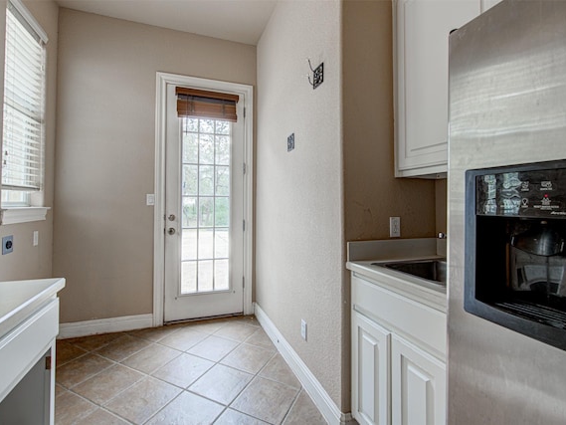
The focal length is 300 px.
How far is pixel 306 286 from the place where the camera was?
2029mm

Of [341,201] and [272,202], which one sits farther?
[272,202]

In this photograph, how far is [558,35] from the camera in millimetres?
556

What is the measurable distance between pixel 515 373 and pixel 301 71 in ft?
6.64

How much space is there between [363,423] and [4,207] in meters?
2.63

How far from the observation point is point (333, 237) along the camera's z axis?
1666 millimetres

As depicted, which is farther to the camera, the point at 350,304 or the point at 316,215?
the point at 316,215

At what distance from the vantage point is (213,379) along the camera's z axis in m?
2.12

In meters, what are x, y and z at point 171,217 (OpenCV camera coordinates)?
(-1.12, 0.05, 3.08)

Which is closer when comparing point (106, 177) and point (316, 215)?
point (316, 215)

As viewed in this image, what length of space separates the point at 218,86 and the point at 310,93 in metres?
1.62

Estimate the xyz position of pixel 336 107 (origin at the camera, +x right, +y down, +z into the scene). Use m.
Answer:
(0.29, -0.56, 1.62)

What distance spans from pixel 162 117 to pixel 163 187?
27.3 inches

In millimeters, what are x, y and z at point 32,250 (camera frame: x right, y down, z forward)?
(-1961, 296, 2435)

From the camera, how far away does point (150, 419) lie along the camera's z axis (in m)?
1.73

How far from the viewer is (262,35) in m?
3.14

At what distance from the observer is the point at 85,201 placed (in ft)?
9.36

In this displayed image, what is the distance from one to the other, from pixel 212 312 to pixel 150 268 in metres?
0.78

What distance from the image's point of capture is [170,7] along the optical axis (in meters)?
2.76

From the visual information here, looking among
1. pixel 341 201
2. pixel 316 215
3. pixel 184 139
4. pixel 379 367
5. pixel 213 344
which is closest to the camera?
pixel 379 367

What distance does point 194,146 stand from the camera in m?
3.15

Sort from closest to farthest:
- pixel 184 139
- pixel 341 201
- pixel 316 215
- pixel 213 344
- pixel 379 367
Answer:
pixel 379 367 < pixel 341 201 < pixel 316 215 < pixel 213 344 < pixel 184 139

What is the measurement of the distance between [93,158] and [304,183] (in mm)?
2105
